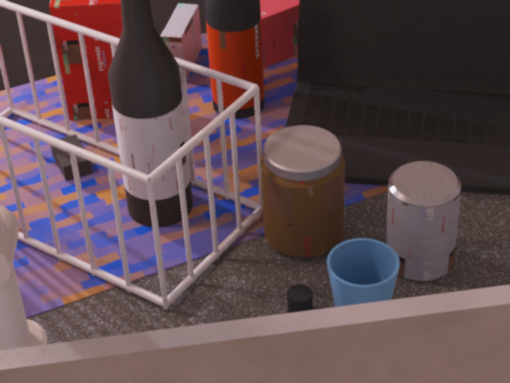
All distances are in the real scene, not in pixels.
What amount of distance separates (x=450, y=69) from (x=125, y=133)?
46.6cm

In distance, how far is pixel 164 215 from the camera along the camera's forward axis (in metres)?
1.266

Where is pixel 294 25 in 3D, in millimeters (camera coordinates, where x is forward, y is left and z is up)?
(1520, -54, 225)

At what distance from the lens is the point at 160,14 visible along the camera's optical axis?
72.12 inches

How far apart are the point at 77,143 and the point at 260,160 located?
11.25 inches

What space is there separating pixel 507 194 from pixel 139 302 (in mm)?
442

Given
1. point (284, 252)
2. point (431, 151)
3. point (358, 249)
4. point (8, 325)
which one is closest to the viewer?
point (8, 325)

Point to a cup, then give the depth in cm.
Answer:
(362, 270), 114.7 cm

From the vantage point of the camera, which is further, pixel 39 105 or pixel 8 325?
pixel 39 105

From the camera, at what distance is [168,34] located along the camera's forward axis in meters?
1.475

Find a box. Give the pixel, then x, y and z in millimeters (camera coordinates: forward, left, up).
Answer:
(96, 52), at (1388, 196, 172)

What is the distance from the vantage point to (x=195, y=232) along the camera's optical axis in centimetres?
126.5

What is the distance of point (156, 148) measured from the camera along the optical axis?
1.207 m

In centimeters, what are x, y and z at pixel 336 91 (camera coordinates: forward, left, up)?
(145.5, -10.6, 13.0)

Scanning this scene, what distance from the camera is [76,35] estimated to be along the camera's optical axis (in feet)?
4.502

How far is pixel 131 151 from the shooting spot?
1214 millimetres

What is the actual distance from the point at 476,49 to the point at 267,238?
0.402 meters

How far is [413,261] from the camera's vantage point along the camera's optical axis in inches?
46.00

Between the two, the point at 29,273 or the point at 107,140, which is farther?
the point at 107,140
